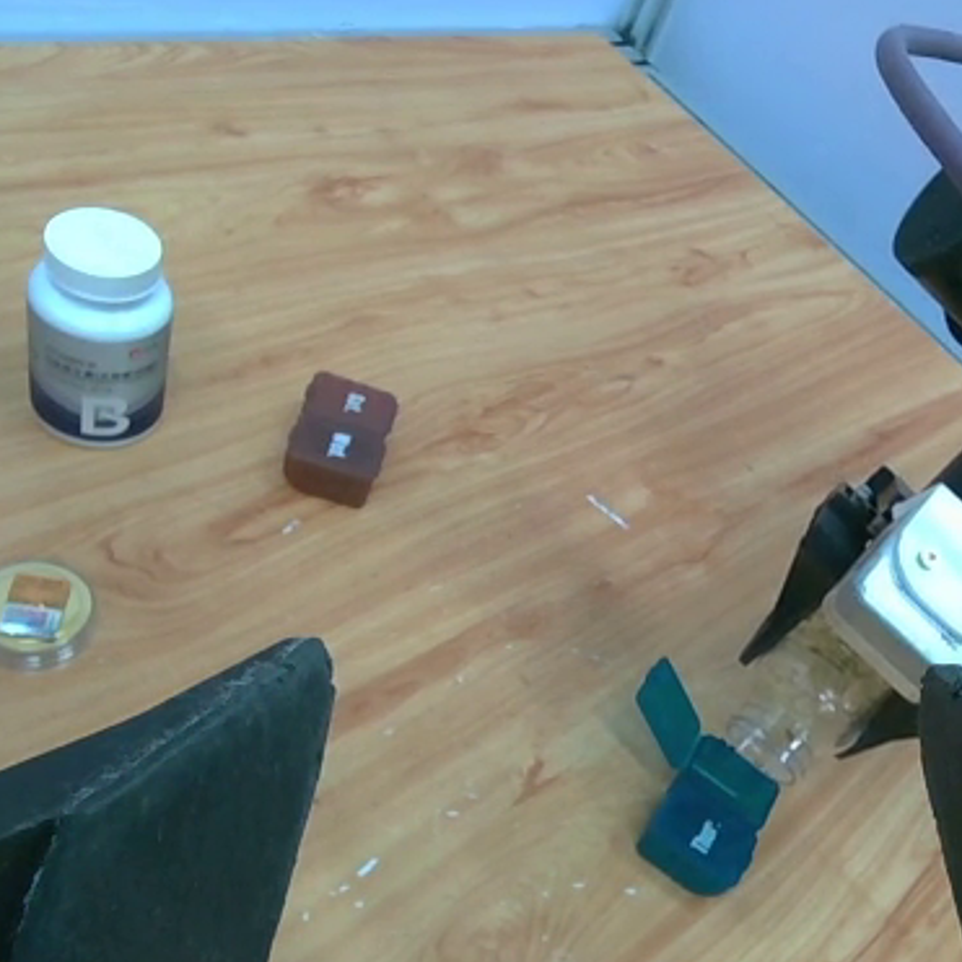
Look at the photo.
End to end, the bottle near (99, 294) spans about 9 centimeters.
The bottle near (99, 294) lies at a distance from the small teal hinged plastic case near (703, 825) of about 30 centimeters.
